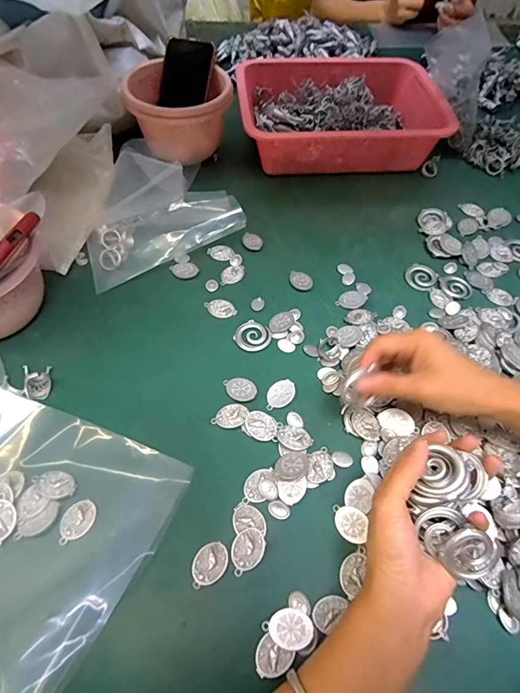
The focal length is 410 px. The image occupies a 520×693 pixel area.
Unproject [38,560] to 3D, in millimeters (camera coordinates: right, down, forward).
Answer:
(-172, 166, 313)

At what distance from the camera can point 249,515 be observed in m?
0.344

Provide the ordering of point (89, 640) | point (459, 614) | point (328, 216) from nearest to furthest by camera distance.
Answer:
point (89, 640)
point (459, 614)
point (328, 216)

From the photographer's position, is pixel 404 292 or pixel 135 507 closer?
pixel 135 507

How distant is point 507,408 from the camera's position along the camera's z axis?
311 mm

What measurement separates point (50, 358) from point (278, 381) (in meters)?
0.240

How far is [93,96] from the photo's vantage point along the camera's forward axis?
0.523 metres

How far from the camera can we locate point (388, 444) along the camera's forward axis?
14.83 inches

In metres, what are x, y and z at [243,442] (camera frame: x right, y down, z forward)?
(-0.016, 0.090, 0.379)

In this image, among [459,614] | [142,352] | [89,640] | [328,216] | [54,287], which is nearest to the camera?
[89,640]

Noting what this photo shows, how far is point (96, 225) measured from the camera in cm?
52.6

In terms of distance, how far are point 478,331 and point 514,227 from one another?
0.228 metres

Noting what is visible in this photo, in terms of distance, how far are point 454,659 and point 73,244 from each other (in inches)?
21.74

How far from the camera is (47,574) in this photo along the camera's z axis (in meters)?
0.304

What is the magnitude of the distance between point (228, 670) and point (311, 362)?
27.1 centimetres

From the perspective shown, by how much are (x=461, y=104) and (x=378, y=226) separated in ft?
0.905

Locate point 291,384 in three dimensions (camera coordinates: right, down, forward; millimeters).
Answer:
(32, 39, 413)

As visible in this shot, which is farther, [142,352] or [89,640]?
[142,352]

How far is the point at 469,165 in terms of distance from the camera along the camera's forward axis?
651 millimetres

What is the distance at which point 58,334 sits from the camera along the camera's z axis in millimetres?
449

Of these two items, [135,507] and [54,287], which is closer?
[135,507]

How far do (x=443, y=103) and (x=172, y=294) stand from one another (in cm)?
49.3

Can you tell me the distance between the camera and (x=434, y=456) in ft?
0.988
